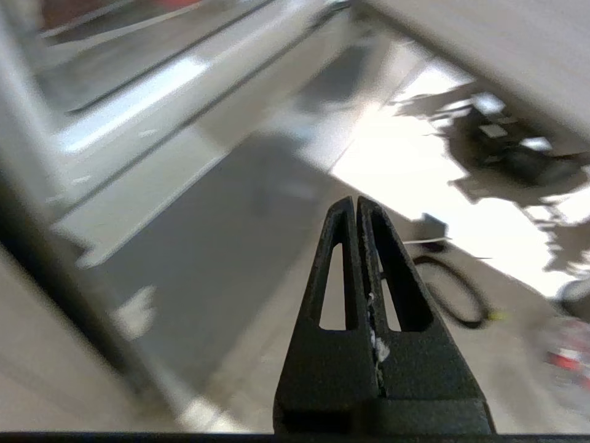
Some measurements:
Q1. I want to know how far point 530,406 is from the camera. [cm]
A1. 104.1

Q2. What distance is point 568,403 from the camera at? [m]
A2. 1.049

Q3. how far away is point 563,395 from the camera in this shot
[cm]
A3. 105.9

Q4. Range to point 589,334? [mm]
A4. 1084

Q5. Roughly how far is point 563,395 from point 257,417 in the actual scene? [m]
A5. 0.834

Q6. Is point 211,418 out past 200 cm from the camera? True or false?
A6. false

